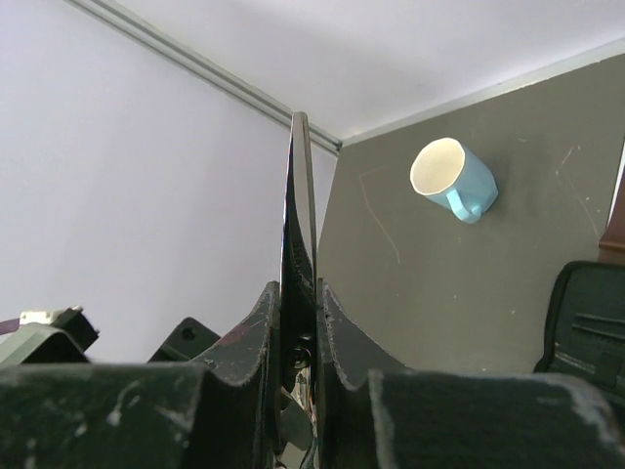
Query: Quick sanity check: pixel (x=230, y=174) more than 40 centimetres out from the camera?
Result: yes
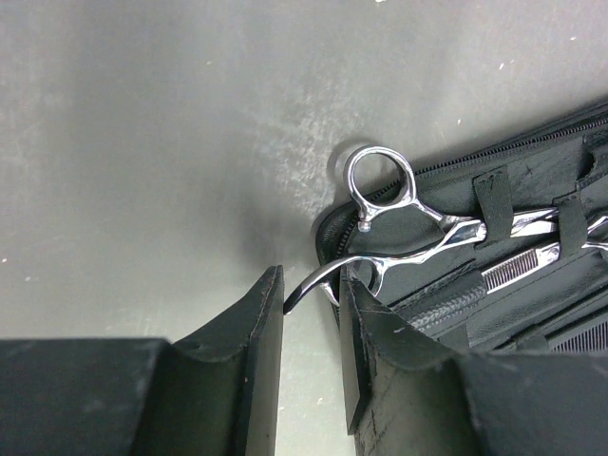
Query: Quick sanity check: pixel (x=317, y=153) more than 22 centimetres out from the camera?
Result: no
